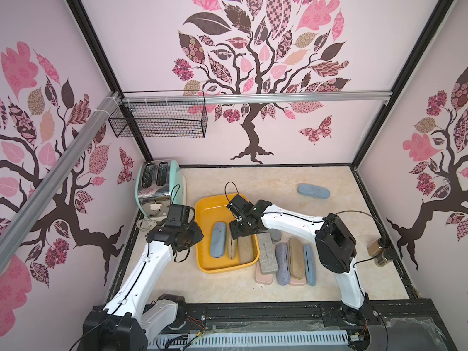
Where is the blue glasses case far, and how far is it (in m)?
(303, 188), 1.096 m
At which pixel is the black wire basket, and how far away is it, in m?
(133, 117), 1.017 m
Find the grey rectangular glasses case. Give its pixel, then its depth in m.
(268, 257), 0.831 m
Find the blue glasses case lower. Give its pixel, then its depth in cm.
(311, 276), 79.3 cm
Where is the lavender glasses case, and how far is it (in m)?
(282, 258), 0.833 m
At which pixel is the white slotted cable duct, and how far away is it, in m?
(261, 338), 0.717 m
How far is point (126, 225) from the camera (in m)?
0.99
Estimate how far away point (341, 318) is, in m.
0.75
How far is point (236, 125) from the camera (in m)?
1.08
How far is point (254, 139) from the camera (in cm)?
116.3
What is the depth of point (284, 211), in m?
0.62
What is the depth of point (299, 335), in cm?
72.1
